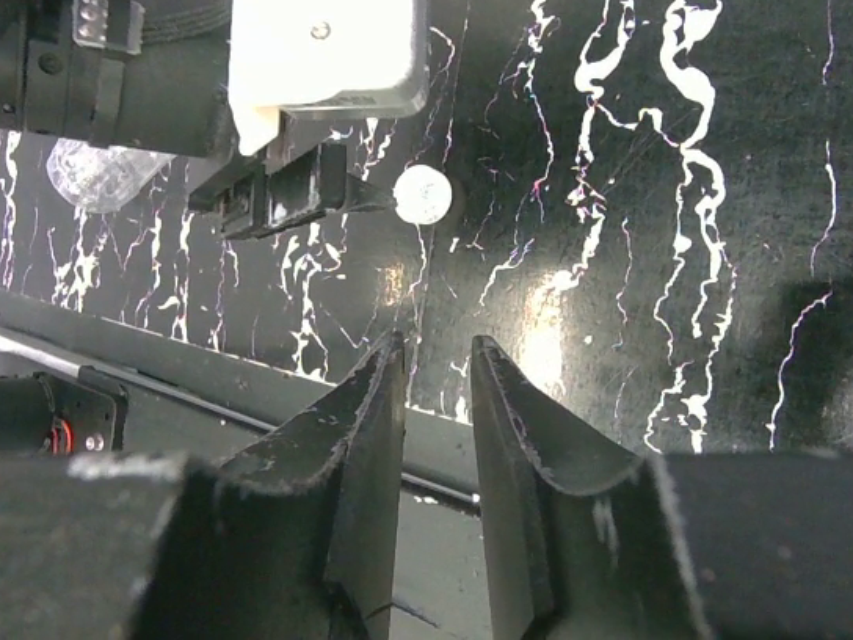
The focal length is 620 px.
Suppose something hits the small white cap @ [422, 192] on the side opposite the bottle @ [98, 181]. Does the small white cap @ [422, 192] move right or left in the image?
Left.

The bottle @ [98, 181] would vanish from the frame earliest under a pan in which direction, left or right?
Right.

